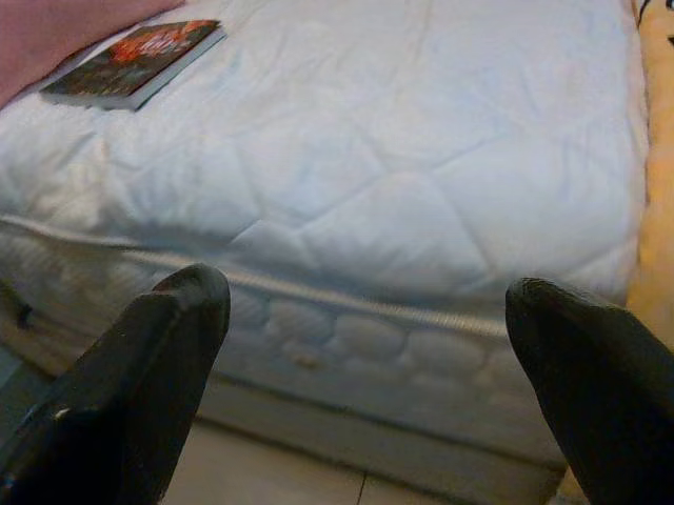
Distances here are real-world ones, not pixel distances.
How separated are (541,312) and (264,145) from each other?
1.180ft

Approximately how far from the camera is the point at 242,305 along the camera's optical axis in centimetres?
41.7

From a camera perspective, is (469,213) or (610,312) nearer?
(610,312)

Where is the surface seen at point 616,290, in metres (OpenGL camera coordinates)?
(0.200, -0.032, -0.306)

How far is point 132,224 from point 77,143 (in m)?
0.130

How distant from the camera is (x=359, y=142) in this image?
0.399m

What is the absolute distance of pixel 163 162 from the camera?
1.383 feet

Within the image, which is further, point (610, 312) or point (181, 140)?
point (181, 140)

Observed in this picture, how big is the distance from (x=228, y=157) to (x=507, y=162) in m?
0.252

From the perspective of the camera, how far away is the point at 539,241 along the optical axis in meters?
0.320

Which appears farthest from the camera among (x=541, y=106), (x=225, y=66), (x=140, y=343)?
(x=225, y=66)

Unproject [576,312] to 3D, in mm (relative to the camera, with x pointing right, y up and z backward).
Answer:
(43, -12, -77)

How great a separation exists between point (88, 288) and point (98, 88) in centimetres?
23.9

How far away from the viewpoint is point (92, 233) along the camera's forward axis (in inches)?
17.49

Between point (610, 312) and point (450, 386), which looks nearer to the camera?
point (610, 312)

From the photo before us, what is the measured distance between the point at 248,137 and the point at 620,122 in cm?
34.1

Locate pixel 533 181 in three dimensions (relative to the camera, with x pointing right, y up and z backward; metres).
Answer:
(0.157, 0.053, -0.343)

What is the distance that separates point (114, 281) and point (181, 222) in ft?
0.497

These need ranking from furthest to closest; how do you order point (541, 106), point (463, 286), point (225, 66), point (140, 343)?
point (225, 66), point (541, 106), point (463, 286), point (140, 343)

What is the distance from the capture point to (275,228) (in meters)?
0.371

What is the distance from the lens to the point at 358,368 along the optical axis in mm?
418

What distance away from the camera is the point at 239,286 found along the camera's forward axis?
15.90 inches

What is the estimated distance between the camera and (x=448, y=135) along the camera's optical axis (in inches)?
15.42
